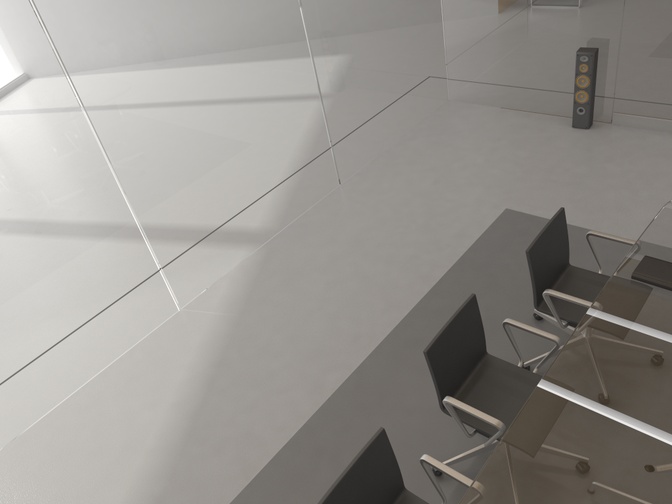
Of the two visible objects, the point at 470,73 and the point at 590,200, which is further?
the point at 470,73

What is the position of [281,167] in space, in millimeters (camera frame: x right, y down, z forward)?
(-444, -688, 4710)

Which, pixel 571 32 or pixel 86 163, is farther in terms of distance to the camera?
pixel 571 32

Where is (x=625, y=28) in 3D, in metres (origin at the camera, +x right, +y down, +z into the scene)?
(2.36, -1.82, 4.74)

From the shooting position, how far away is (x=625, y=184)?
4.51 meters

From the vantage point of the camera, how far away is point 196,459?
10.7 feet

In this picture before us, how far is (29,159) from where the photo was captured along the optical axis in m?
3.24

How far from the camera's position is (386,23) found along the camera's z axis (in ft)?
17.0

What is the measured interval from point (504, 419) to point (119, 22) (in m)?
3.01

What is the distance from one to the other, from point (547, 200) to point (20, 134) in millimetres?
3652

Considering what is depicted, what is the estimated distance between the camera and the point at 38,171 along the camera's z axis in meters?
3.29

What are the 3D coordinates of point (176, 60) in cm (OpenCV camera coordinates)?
(-103, -123, 374)

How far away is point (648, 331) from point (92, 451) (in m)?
3.05

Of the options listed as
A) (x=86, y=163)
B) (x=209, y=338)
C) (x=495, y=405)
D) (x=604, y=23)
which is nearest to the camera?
(x=495, y=405)

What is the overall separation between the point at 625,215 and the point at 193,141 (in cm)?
313

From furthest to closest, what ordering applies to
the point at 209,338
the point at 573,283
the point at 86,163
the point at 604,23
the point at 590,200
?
1. the point at 604,23
2. the point at 590,200
3. the point at 209,338
4. the point at 86,163
5. the point at 573,283

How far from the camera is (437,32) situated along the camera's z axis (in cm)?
581

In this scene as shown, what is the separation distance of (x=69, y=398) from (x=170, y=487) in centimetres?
115

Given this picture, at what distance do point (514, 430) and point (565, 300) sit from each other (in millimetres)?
866

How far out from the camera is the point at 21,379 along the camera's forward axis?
356 cm

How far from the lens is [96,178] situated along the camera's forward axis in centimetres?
356

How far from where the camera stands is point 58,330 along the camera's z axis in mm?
3658
